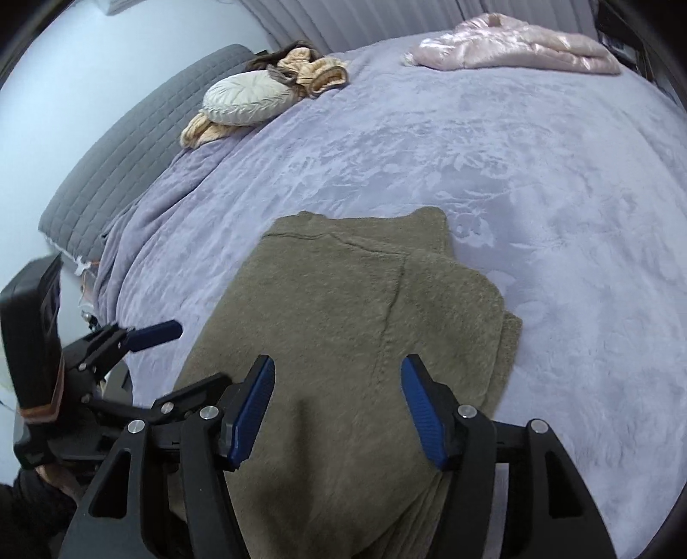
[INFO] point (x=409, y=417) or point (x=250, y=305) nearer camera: point (x=409, y=417)
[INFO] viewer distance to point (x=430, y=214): 19.6 centimeters
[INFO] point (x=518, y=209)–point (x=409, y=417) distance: 19.6 centimeters
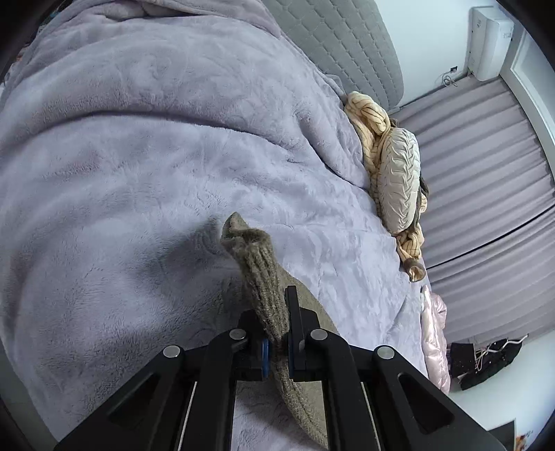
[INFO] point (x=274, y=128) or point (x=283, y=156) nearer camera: point (x=274, y=128)
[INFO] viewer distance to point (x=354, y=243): 33.4 centimeters
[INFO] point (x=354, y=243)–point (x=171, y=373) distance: 32.3 centimeters
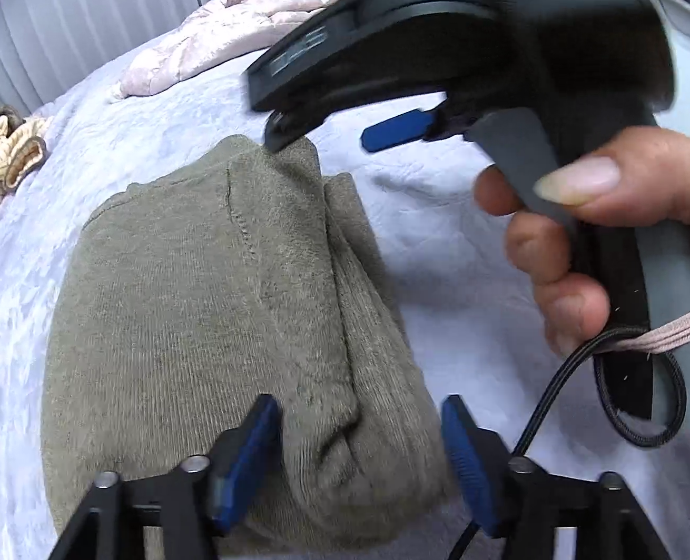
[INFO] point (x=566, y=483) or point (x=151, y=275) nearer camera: point (x=566, y=483)
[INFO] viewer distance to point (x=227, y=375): 12.8 centimeters
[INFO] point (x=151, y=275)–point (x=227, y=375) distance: 8.7 centimeters
